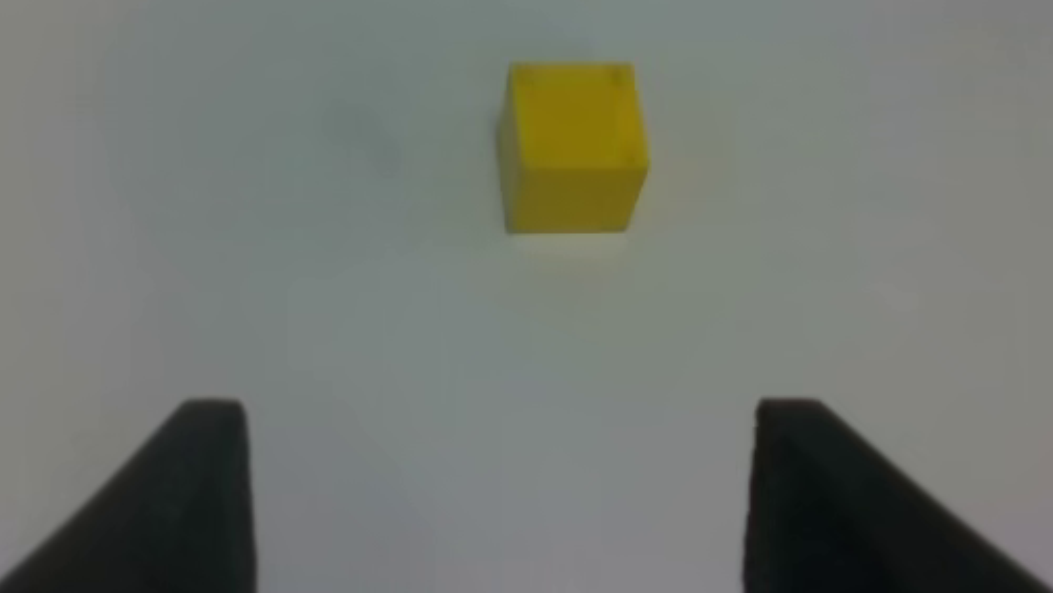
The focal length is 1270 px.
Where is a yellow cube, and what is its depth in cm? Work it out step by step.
Location: (572, 125)
Opposite edges: (573, 64), (573, 232)
Apparent size = 232 - 64 = 168 px
True size ~ 5.3 cm
Distance from the camera = focal length * true size / apparent size = 1270 * 5.3 / 168 = 40.1 cm
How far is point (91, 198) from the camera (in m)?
0.402
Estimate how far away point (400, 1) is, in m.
0.457
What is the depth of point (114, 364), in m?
0.367
